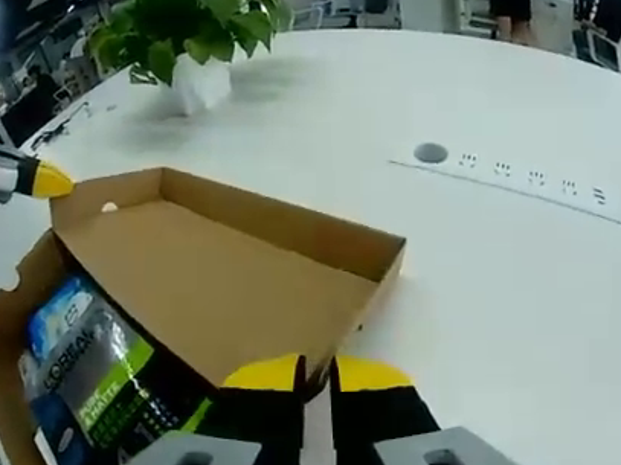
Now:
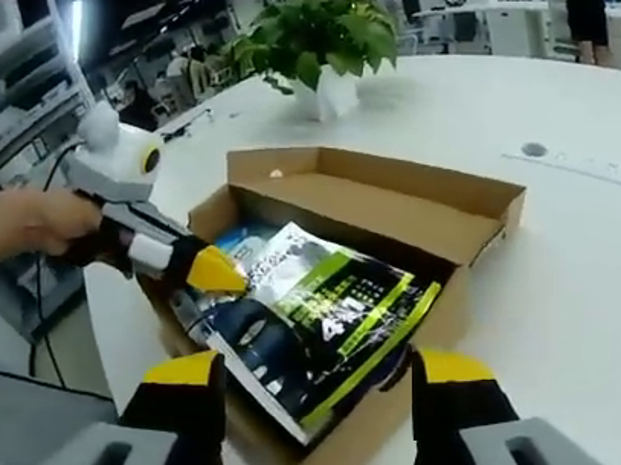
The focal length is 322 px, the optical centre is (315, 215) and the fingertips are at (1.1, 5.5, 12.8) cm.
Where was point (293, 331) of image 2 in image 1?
[94, 452]
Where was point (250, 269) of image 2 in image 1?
[65, 349]
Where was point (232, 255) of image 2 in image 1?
[63, 315]
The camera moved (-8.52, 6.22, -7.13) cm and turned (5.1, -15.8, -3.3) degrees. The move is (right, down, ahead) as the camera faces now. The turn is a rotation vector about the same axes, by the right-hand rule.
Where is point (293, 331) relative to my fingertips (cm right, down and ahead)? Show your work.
In image 1: (94, 452)
Lens distortion: too large to triangulate
Depth: about 20.2 cm
Right of the camera: about -1.5 cm
Down from the camera: about 7.7 cm
Offset = (right, down, depth) - fingertips = (-1.5, 7.7, 20.2) - (1.1, 5.5, 12.8) = (-2.6, 2.2, 7.4) cm
Between the fingers? no
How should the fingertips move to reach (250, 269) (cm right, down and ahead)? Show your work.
In image 1: (65, 349)
Lens distortion: too large to triangulate
Depth: about 27.1 cm
Right of the camera = (x - centre x) * depth / focal length = (250 - 315) * 27.1 / 322 = -5.5 cm
Down from the camera = (y - centre y) * depth / focal length = (269 - 215) * 27.1 / 322 = 4.5 cm
Offset = (right, down, depth) - fingertips = (-5.5, 4.5, 27.1) - (1.1, 5.5, 12.8) = (-6.6, -1.0, 14.3) cm
Between the fingers? no
